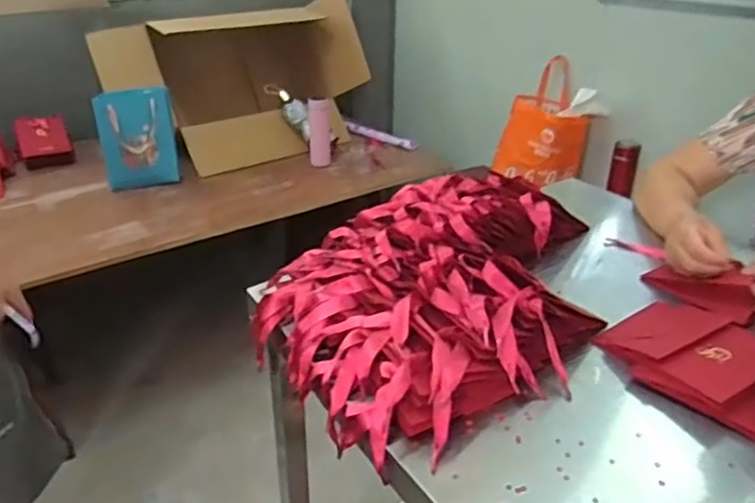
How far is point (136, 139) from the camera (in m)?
1.711
